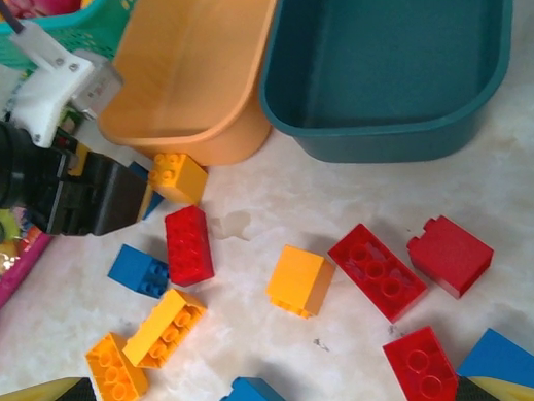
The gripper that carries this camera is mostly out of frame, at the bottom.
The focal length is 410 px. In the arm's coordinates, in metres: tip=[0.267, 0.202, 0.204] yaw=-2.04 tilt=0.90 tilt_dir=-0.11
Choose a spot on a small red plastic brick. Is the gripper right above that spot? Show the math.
Small red plastic brick: at (421, 366)
Going straight down, the gripper lands at: (397, 400)
Error right in the image ≈ 0.019 m
Error up in the image ≈ 0.018 m
Image right, in the arm's axes = (cos(yaw), sin(yaw)) = (cos(-2.04), sin(-2.04)) = (-0.452, -0.892)
Image up, in the arm's axes = (-sin(yaw), cos(yaw)) = (0.892, -0.452)
Move = error right × image right + error up × image up = 0.019 × (-0.452, -0.892) + 0.018 × (0.892, -0.452) = (0.007, -0.025) m
New position = tip + move = (0.267, 0.202) + (0.007, -0.025) = (0.274, 0.177) m
Length of the move = √(0.007² + (-0.025)²) = 0.026 m
Lined up (within 0.02 m)? 0.026 ≥ 0.02, so no
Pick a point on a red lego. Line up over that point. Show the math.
Red lego: at (389, 283)
Going straight down, the gripper lands at: (397, 400)
Error right in the image ≈ 0.005 m
Error up in the image ≈ 0.071 m
Image right, in the arm's axes = (cos(yaw), sin(yaw)) = (cos(-2.04), sin(-2.04)) = (-0.452, -0.892)
Image up, in the arm's axes = (-sin(yaw), cos(yaw)) = (0.892, -0.452)
Move = error right × image right + error up × image up = 0.005 × (-0.452, -0.892) + 0.071 × (0.892, -0.452) = (0.061, -0.037) m
New position = tip + move = (0.267, 0.202) + (0.061, -0.037) = (0.328, 0.165) m
Length of the move = √(0.061² + (-0.037)²) = 0.071 m
Lined up to begin with (within 0.02 m)? 0.071 ≥ 0.02, so no
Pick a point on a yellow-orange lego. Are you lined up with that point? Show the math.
Yellow-orange lego: at (301, 276)
Going straight down, the gripper lands at: (397, 400)
Error right in the image ≈ -0.050 m
Error up in the image ≈ 0.079 m
Image right, in the arm's axes = (cos(yaw), sin(yaw)) = (cos(-2.04), sin(-2.04)) = (-0.452, -0.892)
Image up, in the arm's axes = (-sin(yaw), cos(yaw)) = (0.892, -0.452)
Move = error right × image right + error up × image up = -0.050 × (-0.452, -0.892) + 0.079 × (0.892, -0.452) = (0.093, 0.009) m
New position = tip + move = (0.267, 0.202) + (0.093, 0.009) = (0.360, 0.211) m
Length of the move = √(0.093² + 0.009²) = 0.093 m
Lined up (within 0.02 m)? 0.093 ≥ 0.02, so no
